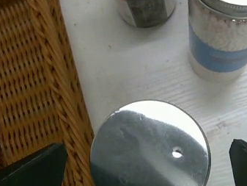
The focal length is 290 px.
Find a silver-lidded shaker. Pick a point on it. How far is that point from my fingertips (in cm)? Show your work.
Where the fingertips would meet: pixel (147, 148), depth ≈ 14.9 cm
Silver-lidded shaker: pixel (150, 159), depth ≈ 13.1 cm
Ahead = object depth - fingertip depth = 13.1 - 14.9 = -1.8 cm
Right of the fingertips ≈ 0.2 cm
Down from the fingertips ≈ 0.3 cm
Straight-line distance = sqrt(ahead^2 + right^2 + down^2) = sqrt((-1.8)^2 + 0.2^2 + 0.3^2) = 1.8 cm
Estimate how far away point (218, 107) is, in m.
0.284
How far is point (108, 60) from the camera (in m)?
0.306
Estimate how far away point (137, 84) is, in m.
0.298
